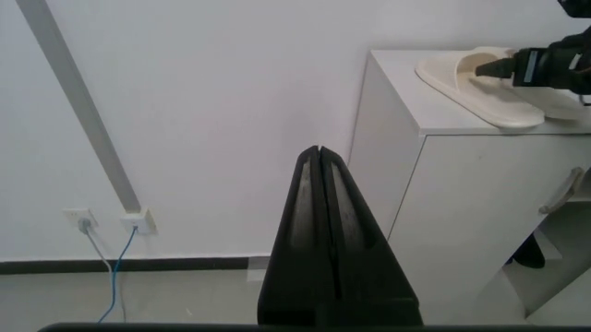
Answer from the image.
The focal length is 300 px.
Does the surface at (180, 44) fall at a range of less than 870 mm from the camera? yes
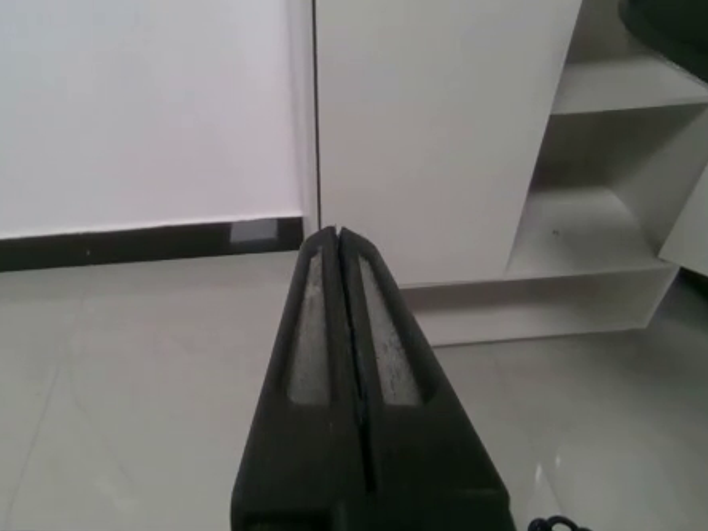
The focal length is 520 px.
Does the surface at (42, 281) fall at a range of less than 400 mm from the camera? no
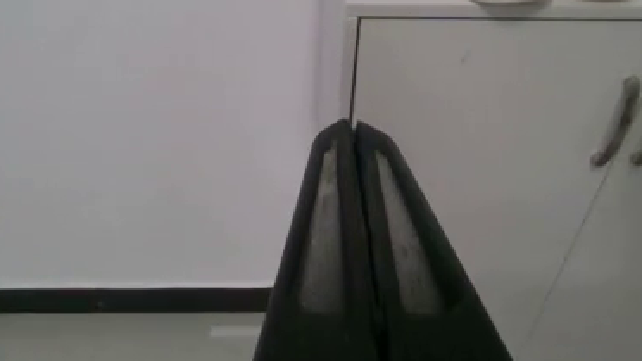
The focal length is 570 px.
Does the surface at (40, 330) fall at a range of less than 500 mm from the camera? no
